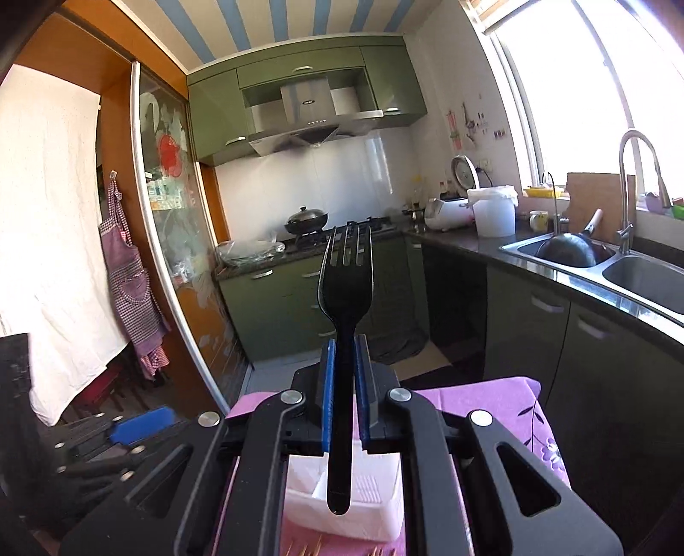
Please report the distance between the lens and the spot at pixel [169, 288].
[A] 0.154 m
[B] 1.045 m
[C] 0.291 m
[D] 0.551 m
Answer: B
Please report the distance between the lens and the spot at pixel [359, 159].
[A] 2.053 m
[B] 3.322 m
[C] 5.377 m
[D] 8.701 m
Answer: A
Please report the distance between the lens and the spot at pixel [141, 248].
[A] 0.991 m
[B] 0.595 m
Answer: A
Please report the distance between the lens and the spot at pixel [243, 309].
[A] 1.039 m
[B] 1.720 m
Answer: B
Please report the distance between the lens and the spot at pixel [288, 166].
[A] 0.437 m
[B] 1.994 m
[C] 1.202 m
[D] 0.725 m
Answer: B
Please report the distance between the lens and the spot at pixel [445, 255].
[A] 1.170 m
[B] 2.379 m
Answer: A
